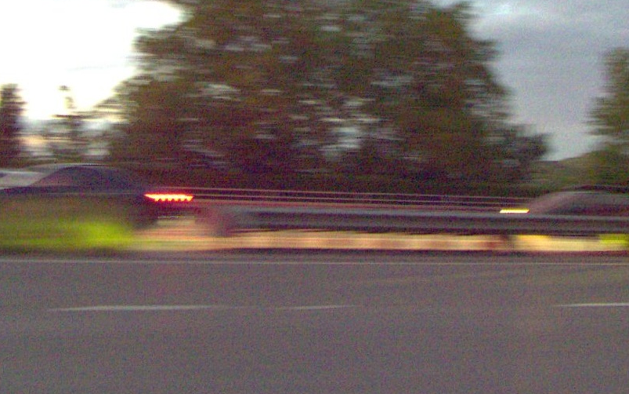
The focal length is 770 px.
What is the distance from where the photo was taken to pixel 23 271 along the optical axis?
945 cm

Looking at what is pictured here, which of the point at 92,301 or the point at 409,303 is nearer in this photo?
the point at 92,301

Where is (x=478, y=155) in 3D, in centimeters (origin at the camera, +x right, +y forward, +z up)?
(849, 4205, 212)

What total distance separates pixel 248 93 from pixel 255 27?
3.70 meters

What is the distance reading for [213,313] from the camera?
748 cm

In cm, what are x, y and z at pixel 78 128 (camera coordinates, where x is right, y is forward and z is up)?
(-1254, 3978, 349)

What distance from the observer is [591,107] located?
5571cm

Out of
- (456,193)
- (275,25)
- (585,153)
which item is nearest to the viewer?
(275,25)

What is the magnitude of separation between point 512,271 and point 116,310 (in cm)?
683

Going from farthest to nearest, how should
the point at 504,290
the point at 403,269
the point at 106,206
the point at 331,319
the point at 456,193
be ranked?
the point at 456,193 → the point at 106,206 → the point at 403,269 → the point at 504,290 → the point at 331,319

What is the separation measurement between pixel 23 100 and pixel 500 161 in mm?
26176

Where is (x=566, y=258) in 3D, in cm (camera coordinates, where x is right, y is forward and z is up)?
(432, 1405, -102)

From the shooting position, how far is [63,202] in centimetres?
1245

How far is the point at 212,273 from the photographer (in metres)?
10.2

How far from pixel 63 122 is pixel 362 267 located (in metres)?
30.6

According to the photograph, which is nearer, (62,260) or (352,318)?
(352,318)

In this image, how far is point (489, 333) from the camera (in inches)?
290

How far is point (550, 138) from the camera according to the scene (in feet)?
149

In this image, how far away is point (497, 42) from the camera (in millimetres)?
40607

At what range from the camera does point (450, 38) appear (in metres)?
36.7

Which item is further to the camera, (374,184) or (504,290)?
(374,184)

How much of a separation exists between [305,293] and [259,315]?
1.52 meters

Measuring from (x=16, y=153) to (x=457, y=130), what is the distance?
71.8 feet
